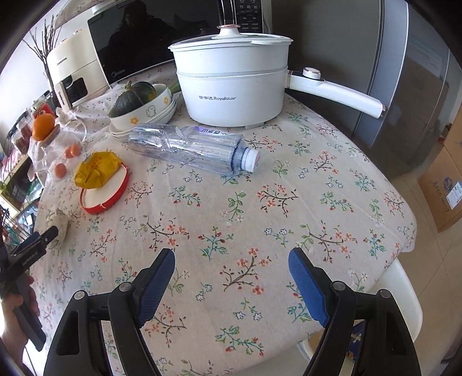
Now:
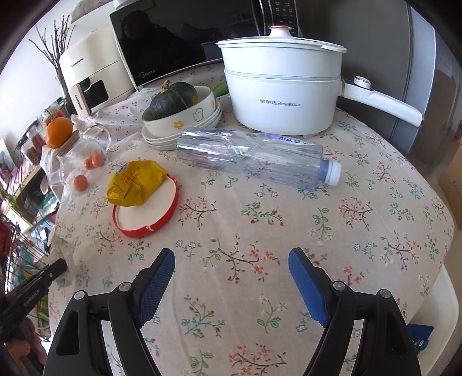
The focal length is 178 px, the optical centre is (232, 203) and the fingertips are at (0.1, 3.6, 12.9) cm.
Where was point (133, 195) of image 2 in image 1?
[93, 180]
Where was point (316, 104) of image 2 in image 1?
[251, 97]
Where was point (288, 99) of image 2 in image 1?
[223, 94]
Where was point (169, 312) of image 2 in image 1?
[108, 272]
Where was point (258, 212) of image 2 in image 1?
[182, 194]
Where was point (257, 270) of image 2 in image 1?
[171, 242]
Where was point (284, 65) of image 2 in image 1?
[220, 63]
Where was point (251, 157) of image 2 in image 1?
[180, 148]
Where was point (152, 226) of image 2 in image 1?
[104, 204]
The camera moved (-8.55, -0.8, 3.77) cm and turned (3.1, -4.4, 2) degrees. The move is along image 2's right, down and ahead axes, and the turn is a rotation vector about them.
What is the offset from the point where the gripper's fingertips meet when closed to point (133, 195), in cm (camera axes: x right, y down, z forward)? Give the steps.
Same point in image 1: (93, 180)
Lens distortion: too large to triangulate
Depth ≈ 22.3 cm
Right of the camera ≈ -13.8 cm
Down from the camera ≈ -1.1 cm
Offset = (right, down, depth) - fingertips = (-13.8, -1.1, 22.3) - (0.1, 3.6, 12.9) = (-13.9, -4.7, 9.4) cm
Between the fingers? no
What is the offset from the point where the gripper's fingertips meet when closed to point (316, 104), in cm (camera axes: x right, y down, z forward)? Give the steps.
Same point in image 1: (251, 97)
Lens distortion: too large to triangulate
Depth ≈ 22.9 cm
Right of the camera ≈ 13.4 cm
Down from the camera ≈ -15.8 cm
Offset = (right, down, depth) - fingertips = (13.4, -15.8, 22.9) - (0.1, 3.6, 12.9) = (13.3, -19.4, 10.0) cm
Between the fingers? no
